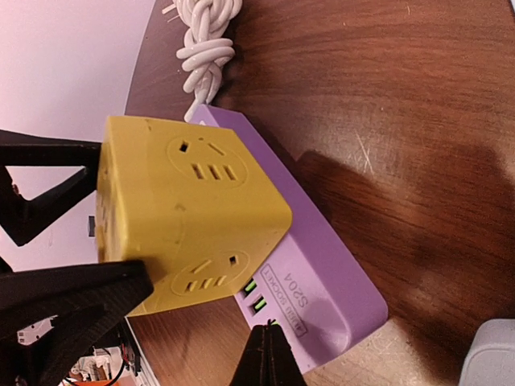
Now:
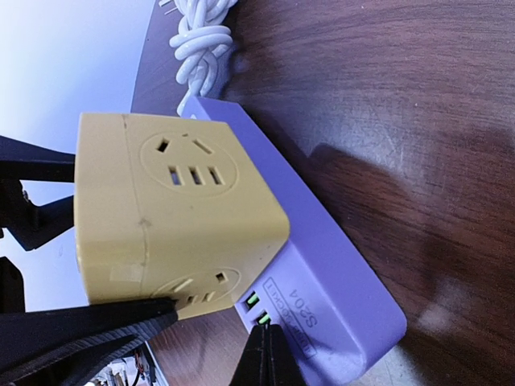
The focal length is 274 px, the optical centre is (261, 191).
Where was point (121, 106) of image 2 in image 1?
[116, 103]
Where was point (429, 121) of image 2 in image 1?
[392, 122]
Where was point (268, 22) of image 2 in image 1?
[261, 32]
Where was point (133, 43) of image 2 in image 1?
[132, 41]
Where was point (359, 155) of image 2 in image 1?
[333, 151]
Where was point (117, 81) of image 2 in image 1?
[114, 77]
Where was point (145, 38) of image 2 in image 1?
[143, 36]
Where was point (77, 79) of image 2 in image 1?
[75, 73]
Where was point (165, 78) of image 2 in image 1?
[161, 77]
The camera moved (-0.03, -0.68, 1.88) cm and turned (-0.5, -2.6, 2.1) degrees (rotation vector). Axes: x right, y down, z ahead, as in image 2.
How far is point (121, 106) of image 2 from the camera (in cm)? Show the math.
Match in image 1: (116, 103)
Lens distortion: too large to triangulate
Estimated depth ~ 49.1 cm
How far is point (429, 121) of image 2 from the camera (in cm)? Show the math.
Match in image 1: (392, 122)
Lens distortion: too large to triangulate
Estimated depth ~ 8.1 cm
